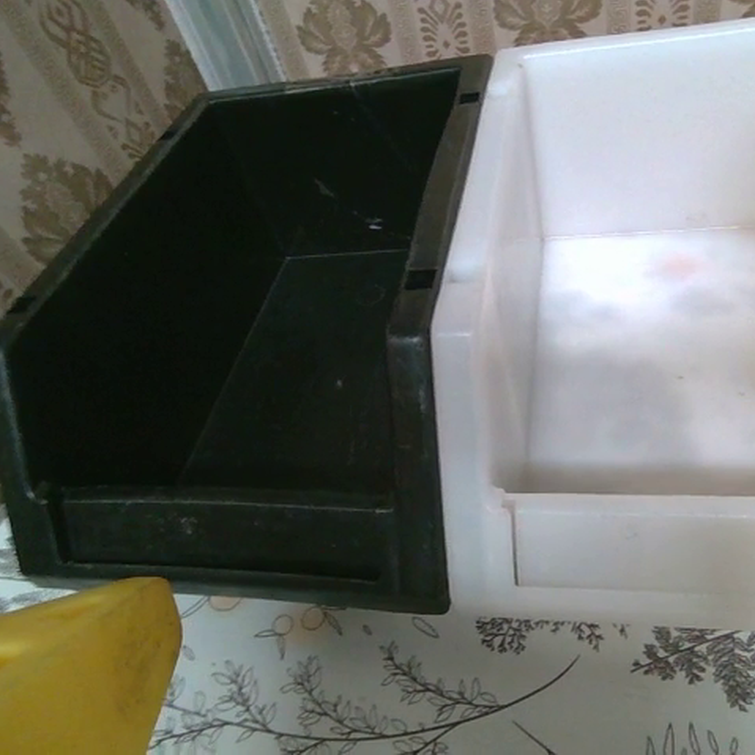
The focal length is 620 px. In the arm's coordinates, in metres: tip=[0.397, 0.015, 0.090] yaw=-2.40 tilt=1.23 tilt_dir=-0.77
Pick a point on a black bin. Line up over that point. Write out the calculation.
Black bin: pixel (227, 345)
Where the gripper would land: (530, 732)
Offset right in the image ≈ -0.111 m
Offset up in the image ≈ 0.141 m
Image right, in the arm's axes = (cos(yaw), sin(yaw)) = (cos(-2.40), sin(-2.40)) = (-0.737, -0.675)
Image up, in the arm's axes = (-sin(yaw), cos(yaw)) = (0.675, -0.737)
Move = offset right × image right + offset up × image up = -0.111 × (-0.737, -0.675) + 0.141 × (0.675, -0.737) = (0.177, -0.029) m
Goal = tip + move = (0.397, 0.015) + (0.177, -0.029) = (0.574, -0.014) m
Length of the move = √(0.177² + (-0.029)²) = 0.179 m
Lined up before moving (within 0.02 m)? 0.179 ≥ 0.02, so no
